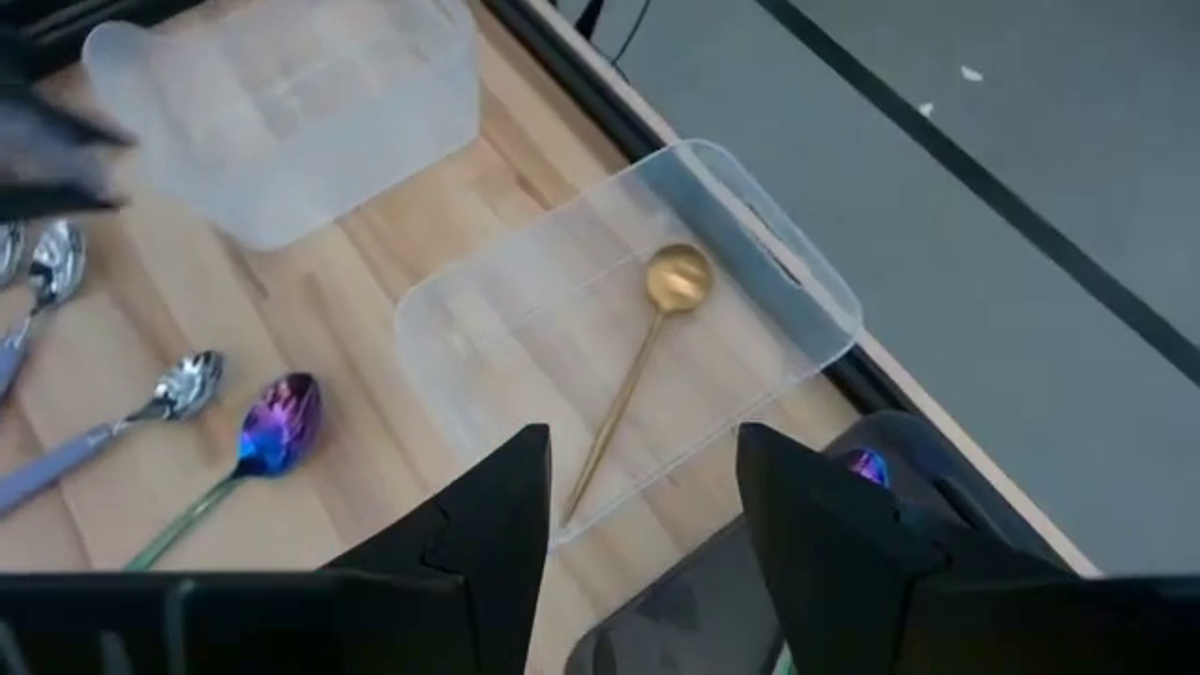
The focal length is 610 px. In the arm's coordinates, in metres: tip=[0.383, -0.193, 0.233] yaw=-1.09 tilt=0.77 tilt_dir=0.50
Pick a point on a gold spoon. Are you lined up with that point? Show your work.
Gold spoon: pixel (677, 269)
Where the gripper would land if lowered vertically: (622, 550)
Gap right in the image ≈ 0.033 m
Gap up in the image ≈ 0.153 m
Image right, in the arm's axes = (cos(yaw), sin(yaw)) = (cos(-1.09), sin(-1.09)) = (0.462, -0.887)
Image up, in the arm's axes = (-sin(yaw), cos(yaw)) = (0.887, 0.462)
Move = gap right * image right + gap up * image up = 0.033 * (0.462, -0.887) + 0.153 * (0.887, 0.462) = (0.151, 0.041) m
New position = tip + move = (0.383, -0.193) + (0.151, 0.041) = (0.534, -0.152) m
Distance to move = sqrt(0.151^2 + 0.041^2) = 0.156 m
Lined up (within 0.02 m)? 0.156 >= 0.02, so no
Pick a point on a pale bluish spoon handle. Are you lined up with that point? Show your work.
Pale bluish spoon handle: pixel (40, 475)
Where the gripper would land if lowered vertically: (622, 550)
Gap right in the image ≈ -0.317 m
Gap up in the image ≈ 0.035 m
Image right, in the arm's axes = (cos(yaw), sin(yaw)) = (cos(-1.09), sin(-1.09)) = (0.462, -0.887)
Image up, in the arm's axes = (-sin(yaw), cos(yaw)) = (0.887, 0.462)
Move = gap right * image right + gap up * image up = -0.317 * (0.462, -0.887) + 0.035 * (0.887, 0.462) = (-0.115, 0.297) m
New position = tip + move = (0.383, -0.193) + (-0.115, 0.297) = (0.268, 0.104) m
Distance to move = sqrt((-0.115)^2 + 0.297^2) = 0.318 m
Lined up (within 0.02 m)? 0.318 >= 0.02, so no
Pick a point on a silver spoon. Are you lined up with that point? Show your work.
Silver spoon: pixel (184, 387)
Where the gripper would land if lowered vertically: (622, 550)
Gap right in the image ≈ -0.245 m
Gap up in the image ≈ 0.082 m
Image right, in the arm's axes = (cos(yaw), sin(yaw)) = (cos(-1.09), sin(-1.09)) = (0.462, -0.887)
Image up, in the arm's axes = (-sin(yaw), cos(yaw)) = (0.887, 0.462)
Move = gap right * image right + gap up * image up = -0.245 * (0.462, -0.887) + 0.082 * (0.887, 0.462) = (-0.040, 0.255) m
New position = tip + move = (0.383, -0.193) + (-0.040, 0.255) = (0.343, 0.062) m
Distance to move = sqrt((-0.040)^2 + 0.255^2) = 0.258 m
Lined up (within 0.02 m)? 0.258 >= 0.02, so no
